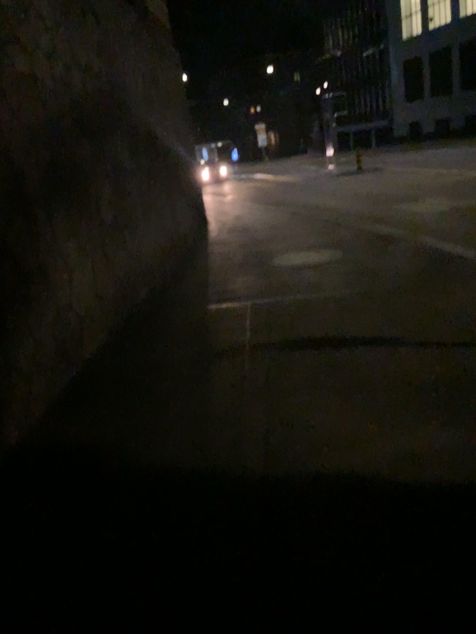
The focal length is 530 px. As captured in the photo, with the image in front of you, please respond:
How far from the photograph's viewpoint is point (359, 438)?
272cm

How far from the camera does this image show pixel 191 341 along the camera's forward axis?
4383 mm

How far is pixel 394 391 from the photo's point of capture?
10.5 feet

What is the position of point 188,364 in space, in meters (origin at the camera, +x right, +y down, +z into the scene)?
(-0.36, 0.40, 3.94)

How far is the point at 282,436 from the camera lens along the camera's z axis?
2.83m

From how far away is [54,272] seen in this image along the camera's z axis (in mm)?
3959

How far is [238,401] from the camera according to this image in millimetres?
3271

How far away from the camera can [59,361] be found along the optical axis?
3.84 meters

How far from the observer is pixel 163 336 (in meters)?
4.55

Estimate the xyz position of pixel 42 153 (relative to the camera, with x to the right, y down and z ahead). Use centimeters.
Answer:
(-147, -119, 403)

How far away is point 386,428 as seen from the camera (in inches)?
110

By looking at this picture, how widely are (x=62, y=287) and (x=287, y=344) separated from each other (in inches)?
70.8

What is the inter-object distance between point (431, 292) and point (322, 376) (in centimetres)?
177

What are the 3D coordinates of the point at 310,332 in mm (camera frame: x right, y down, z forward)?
(603, 180, 4395)
